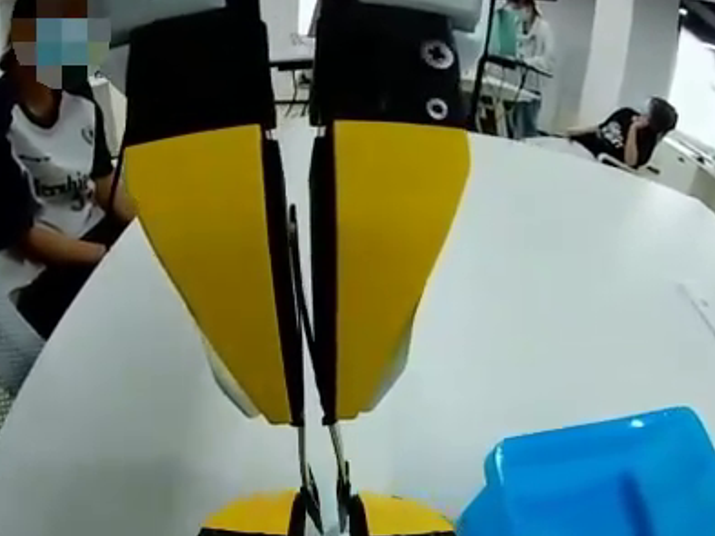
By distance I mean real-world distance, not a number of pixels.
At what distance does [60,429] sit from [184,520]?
0.291 ft

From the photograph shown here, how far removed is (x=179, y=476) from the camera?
137 millimetres

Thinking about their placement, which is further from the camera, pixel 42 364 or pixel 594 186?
pixel 594 186

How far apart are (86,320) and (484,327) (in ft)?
0.87

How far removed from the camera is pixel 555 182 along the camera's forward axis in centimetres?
51.2

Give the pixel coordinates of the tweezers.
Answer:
[302,466]

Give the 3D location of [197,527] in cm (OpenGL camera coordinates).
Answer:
(-6.4, -10.3, -11.9)

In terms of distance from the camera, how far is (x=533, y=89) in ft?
6.55

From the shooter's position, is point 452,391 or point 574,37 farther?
point 574,37

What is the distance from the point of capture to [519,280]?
28.5 centimetres

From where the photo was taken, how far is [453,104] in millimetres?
55

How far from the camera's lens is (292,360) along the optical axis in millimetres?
59

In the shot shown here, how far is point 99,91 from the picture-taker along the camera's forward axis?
2351 millimetres

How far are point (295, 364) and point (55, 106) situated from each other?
832 millimetres

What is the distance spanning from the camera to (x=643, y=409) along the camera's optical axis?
18.5cm

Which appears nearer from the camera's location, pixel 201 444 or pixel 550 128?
pixel 201 444

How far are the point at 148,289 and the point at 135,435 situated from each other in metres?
0.12

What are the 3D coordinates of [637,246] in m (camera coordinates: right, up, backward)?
(0.344, 0.040, -0.382)
